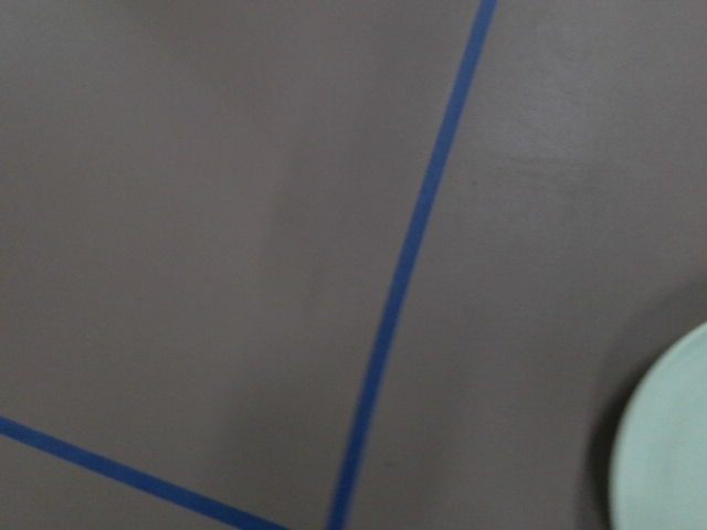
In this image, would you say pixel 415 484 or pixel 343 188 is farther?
pixel 343 188

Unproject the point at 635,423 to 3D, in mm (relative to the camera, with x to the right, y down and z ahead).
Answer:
(151, 86, 271)

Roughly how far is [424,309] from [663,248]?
14.1 cm

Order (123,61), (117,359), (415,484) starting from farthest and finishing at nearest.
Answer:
(123,61)
(117,359)
(415,484)

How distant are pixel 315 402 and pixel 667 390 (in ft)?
0.632

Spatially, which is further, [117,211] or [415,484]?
[117,211]

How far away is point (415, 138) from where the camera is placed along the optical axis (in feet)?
1.037

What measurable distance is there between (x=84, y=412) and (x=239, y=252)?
0.439ft

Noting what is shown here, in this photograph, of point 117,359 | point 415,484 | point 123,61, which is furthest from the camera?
point 123,61

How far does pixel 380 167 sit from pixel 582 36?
15.1 cm

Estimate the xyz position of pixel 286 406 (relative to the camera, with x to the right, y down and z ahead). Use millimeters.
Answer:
(-39, 84, 298)

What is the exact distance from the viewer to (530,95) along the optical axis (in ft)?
1.032

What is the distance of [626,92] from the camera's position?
12.19 inches

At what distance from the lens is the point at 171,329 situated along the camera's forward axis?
31.1cm

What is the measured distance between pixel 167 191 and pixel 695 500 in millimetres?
346

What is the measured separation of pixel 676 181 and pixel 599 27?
0.108m

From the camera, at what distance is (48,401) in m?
0.310

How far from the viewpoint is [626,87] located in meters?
0.310

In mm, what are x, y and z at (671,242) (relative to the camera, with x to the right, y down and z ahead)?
(183, -12, 294)

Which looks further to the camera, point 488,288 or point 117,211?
point 117,211

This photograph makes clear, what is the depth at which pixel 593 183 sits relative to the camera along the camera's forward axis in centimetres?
30.3

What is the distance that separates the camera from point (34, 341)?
316 mm

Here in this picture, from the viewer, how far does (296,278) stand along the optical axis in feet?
1.014
